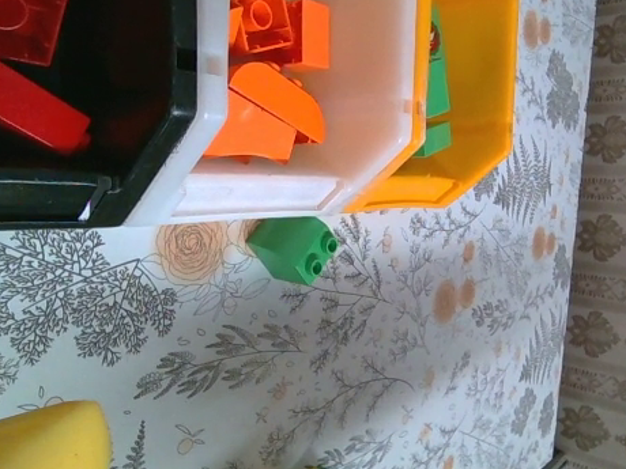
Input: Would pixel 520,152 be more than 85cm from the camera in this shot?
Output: no
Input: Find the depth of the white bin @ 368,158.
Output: About 0.262m.
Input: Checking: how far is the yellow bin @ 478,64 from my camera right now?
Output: The camera is 0.344m from the yellow bin @ 478,64.
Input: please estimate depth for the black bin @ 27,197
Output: 0.175m.
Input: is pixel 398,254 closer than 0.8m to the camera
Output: yes
